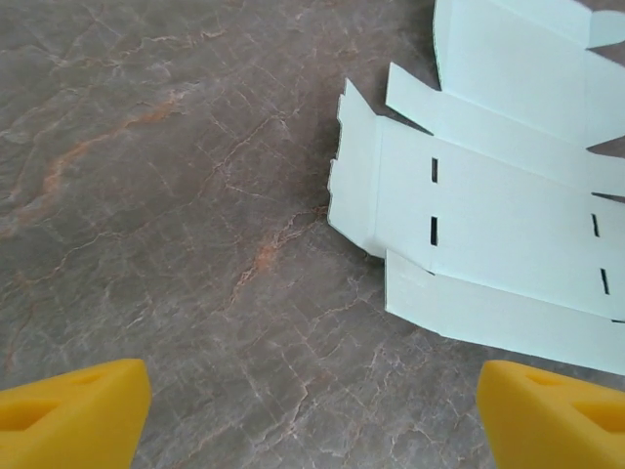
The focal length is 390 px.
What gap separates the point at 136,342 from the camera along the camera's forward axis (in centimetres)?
18.4

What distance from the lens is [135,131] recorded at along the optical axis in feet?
0.68

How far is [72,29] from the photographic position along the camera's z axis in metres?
0.21

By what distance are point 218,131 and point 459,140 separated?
17.1 cm

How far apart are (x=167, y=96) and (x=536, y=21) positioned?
0.32m

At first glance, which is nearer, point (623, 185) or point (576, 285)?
point (576, 285)

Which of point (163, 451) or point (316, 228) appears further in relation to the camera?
point (316, 228)

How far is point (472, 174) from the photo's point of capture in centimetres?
27.3

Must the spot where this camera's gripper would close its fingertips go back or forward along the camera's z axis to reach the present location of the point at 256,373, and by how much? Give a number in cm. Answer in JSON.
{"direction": "forward", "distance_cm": 10.4}

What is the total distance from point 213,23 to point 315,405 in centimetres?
23.4

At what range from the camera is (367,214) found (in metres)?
0.22

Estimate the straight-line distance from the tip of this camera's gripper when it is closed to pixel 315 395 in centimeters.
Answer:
12.1

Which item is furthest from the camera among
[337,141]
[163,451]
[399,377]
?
[337,141]

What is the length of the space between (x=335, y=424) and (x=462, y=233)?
0.15m

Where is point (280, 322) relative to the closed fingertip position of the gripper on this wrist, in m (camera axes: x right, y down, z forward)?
(-0.016, 0.012, 0.114)

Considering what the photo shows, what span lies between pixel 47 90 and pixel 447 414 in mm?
285

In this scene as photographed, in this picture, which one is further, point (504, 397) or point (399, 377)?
point (399, 377)

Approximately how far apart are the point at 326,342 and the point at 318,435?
4.7 cm

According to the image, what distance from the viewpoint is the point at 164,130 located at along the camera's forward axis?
0.699 ft

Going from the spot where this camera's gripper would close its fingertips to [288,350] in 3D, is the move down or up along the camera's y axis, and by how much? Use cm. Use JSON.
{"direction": "down", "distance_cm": 2.7}

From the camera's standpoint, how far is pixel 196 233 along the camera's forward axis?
20.5cm

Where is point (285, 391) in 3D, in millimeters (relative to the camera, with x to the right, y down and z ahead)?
(-12, 81, 200)

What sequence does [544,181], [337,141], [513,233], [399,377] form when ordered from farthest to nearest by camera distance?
[544,181] > [513,233] > [337,141] > [399,377]

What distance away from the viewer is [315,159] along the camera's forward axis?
0.780 ft

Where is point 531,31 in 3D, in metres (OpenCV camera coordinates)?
(0.194, -0.176, 0.330)

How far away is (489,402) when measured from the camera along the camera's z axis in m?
0.09

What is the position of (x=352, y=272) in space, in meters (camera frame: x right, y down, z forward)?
(0.026, 0.022, 0.227)
